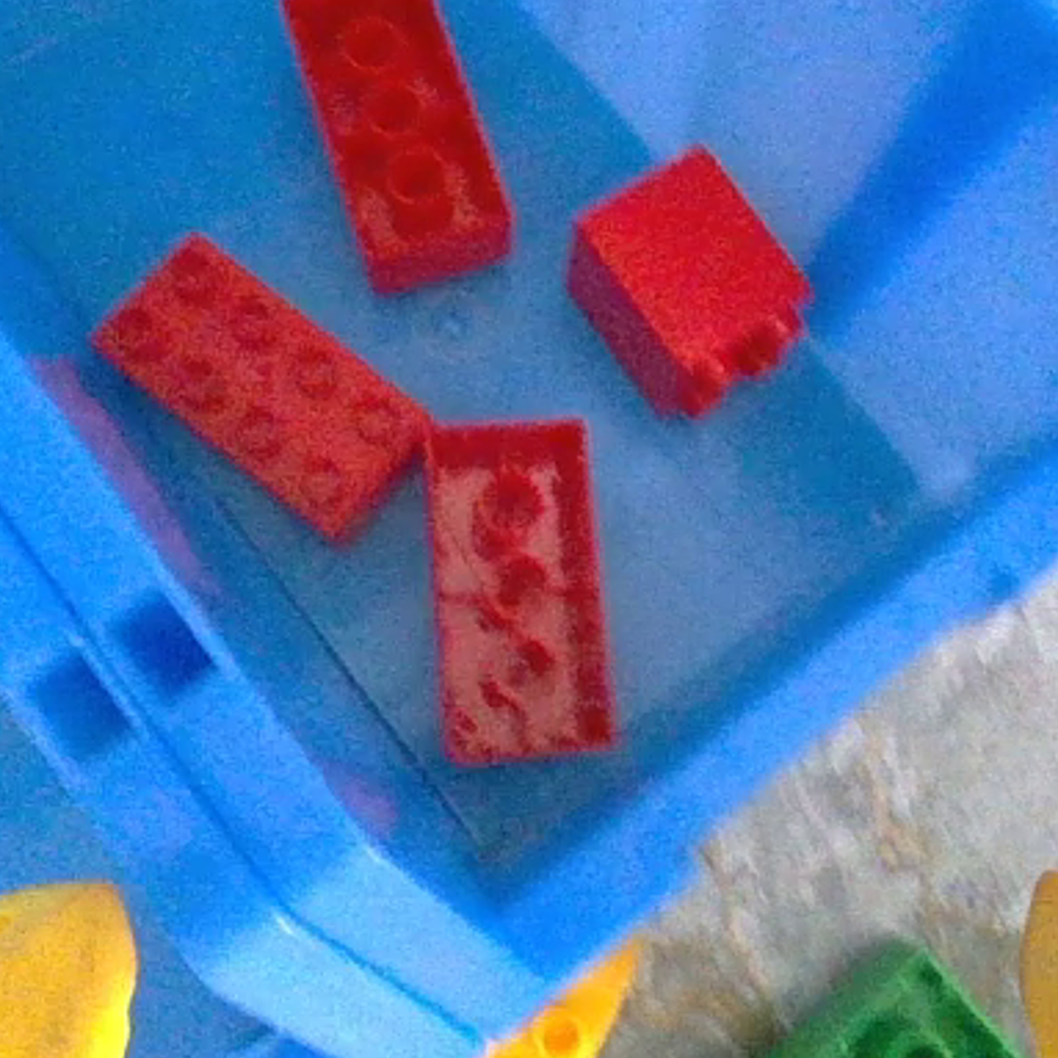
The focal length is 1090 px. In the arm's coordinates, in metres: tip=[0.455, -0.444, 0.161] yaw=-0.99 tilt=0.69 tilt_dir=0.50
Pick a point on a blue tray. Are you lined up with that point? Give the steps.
Blue tray: at (269, 890)
Where the gripper would land, going straight down: (539, 878)
Error right in the picture ~ -0.031 m
Error up in the picture ~ 0.002 m
Picture right, in the arm's axes = (cos(yaw), sin(yaw)) = (cos(-0.99), sin(-0.99)) = (0.549, -0.836)
Picture up, in the arm's axes = (-sin(yaw), cos(yaw)) = (0.836, 0.549)
Move = error right * picture right + error up * picture up = -0.031 * (0.549, -0.836) + 0.002 * (0.836, 0.549) = (-0.015, 0.027) m
Goal = tip + move = (0.455, -0.444) + (-0.015, 0.027) = (0.440, -0.417) m
Distance to move = sqrt((-0.015)**2 + 0.027**2) = 0.031 m
Lined up (within 0.02 m)? 0.031 >= 0.02, so no
